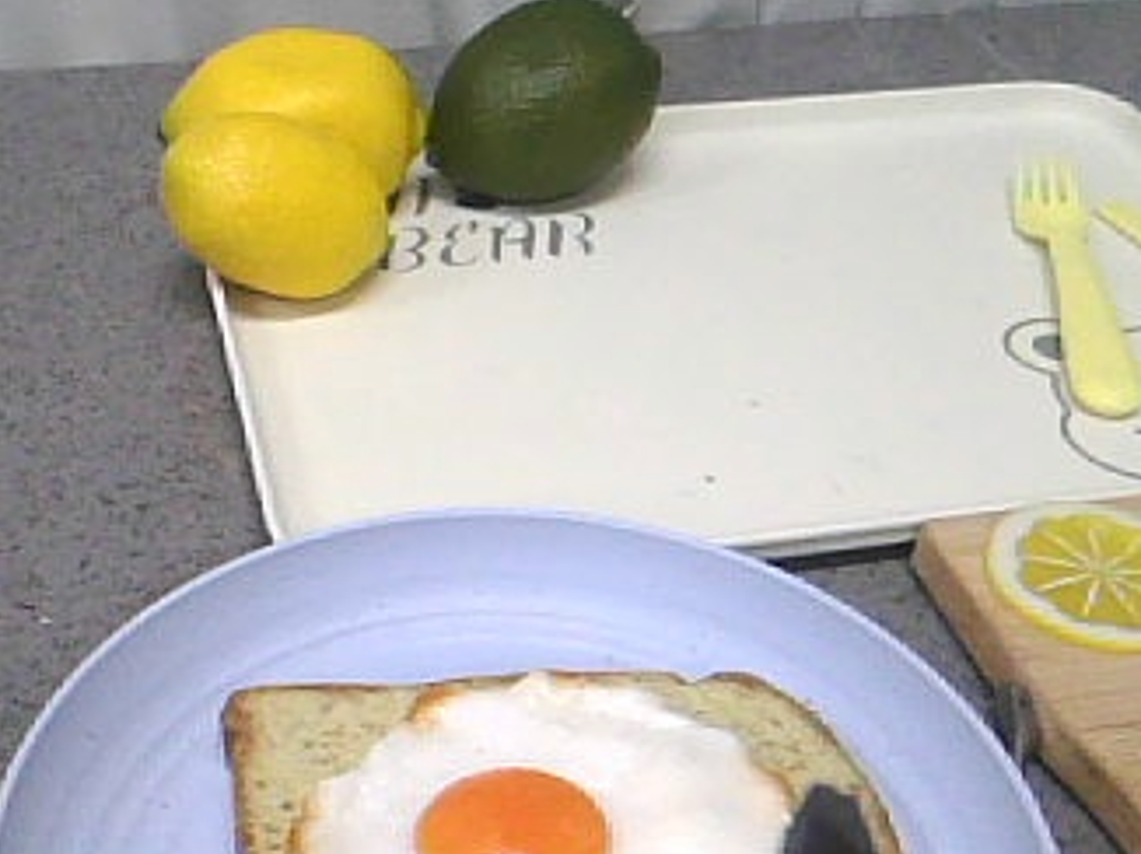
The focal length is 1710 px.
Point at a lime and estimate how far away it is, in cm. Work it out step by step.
Pixel: (540, 103)
Endpoints: (457, 188), (625, 19)
Span in the image = √((625 − 457)² + (188 − 19)²) = 238 px
Real span ≈ 8.1 cm
Distance = focal length × real span / span in the image = 1710 × 8.1 / 238 = 58.2 cm
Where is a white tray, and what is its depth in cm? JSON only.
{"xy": [768, 348], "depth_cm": 56.2}
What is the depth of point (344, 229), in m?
0.548
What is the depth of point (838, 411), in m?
0.535
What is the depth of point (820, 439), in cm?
52.3
